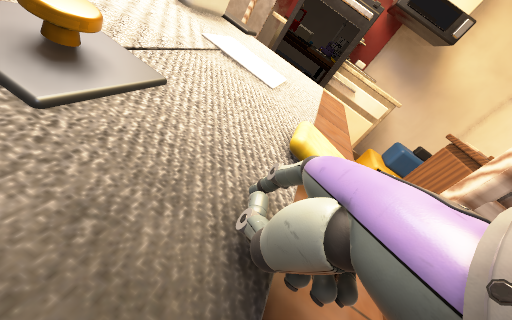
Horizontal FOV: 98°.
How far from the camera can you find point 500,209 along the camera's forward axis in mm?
373

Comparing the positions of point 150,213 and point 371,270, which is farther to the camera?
point 150,213

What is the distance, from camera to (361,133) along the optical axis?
7.869 feet

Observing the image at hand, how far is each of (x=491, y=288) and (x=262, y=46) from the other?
0.957 metres

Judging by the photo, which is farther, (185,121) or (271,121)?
(271,121)

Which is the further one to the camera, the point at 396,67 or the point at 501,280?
the point at 396,67

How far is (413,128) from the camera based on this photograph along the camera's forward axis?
9.139 ft

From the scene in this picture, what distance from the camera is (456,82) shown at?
2467 mm

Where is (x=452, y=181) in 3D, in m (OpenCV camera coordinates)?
(1.208, 0.132, 1.363)

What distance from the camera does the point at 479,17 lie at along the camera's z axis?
2.200m

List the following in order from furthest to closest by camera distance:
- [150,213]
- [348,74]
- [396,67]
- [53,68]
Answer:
[396,67]
[348,74]
[53,68]
[150,213]

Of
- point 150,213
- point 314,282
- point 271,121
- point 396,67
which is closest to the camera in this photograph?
point 314,282

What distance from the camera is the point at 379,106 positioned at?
2.237 metres

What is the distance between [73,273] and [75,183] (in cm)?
5.3

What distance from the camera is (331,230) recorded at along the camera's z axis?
0.077m

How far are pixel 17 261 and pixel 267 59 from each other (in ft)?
2.461

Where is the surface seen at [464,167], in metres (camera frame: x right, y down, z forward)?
(1.271, 0.046, 1.351)

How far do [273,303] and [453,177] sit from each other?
1.718 m

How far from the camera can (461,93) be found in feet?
8.184

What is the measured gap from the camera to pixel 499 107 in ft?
8.015

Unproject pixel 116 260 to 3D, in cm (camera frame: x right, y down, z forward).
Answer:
(-7.1, 5.1, 11.3)

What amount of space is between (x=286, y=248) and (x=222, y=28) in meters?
0.776

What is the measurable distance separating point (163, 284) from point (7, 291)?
59mm
